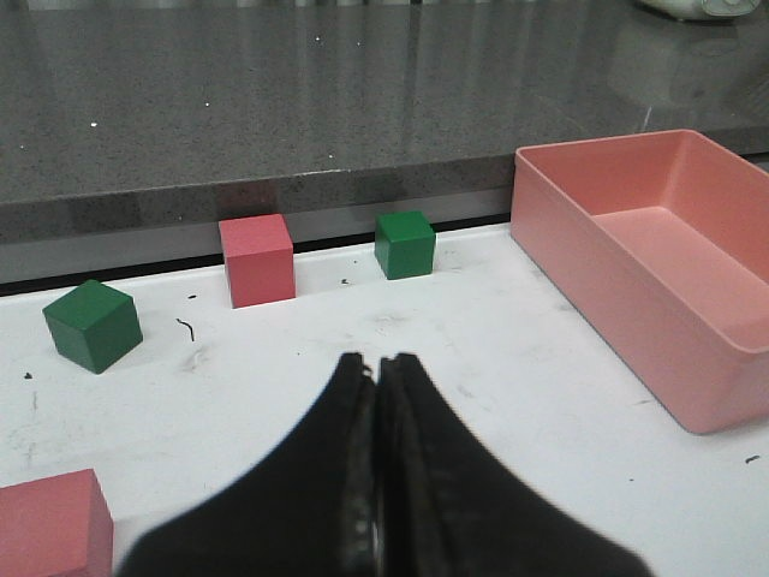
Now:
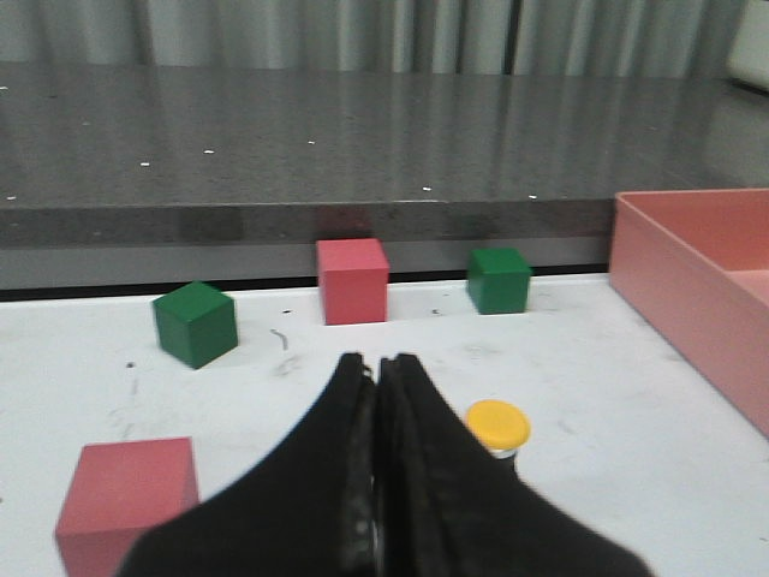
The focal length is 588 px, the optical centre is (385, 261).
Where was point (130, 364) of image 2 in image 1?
[27, 375]
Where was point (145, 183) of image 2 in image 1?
[24, 171]
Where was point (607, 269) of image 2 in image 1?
[508, 219]
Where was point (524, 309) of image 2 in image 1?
[430, 270]
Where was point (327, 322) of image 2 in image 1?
[234, 305]
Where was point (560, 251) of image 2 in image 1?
[465, 208]
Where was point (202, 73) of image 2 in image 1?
[83, 19]
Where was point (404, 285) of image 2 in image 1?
[311, 255]
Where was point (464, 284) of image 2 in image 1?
[372, 248]
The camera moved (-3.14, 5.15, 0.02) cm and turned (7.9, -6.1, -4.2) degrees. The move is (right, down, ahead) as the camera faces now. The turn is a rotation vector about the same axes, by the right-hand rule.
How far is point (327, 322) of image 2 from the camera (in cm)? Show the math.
Match in image 1: (234, 305)
Lens distortion: small
Without the rotation = (234, 305) rotated by (-7.9, 6.1, 4.2) degrees = (291, 377)
Disparity in y = 377 − 322 = 55 px
Pixels from centre = 377 − 261 = 116 px
Depth = (focal length × move down − pixels from centre × move ahead) ÷ disparity = (588 × 5.15 − 116 × 0.02) ÷ 55 = (3028.2 − 2.32) ÷ 55 = 3025.88 ÷ 55 = 55.0 cm
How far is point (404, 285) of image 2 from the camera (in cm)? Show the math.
Match in image 1: (311, 255)
Lens distortion: small
Without the rotation = (311, 255) rotated by (-7.9, 6.1, 4.2) degrees = (371, 333)
Disparity in y = 333 − 285 = 48 px
Pixels from centre = 333 − 261 = 72 px
Depth = (focal length × move down − pixels from centre × move ahead) ÷ disparity = (588 × 5.15 − 72 × 0.02) ÷ 48 = (3028.2 − 1.44) ÷ 48 = 3026.76 ÷ 48 = 63.1 cm
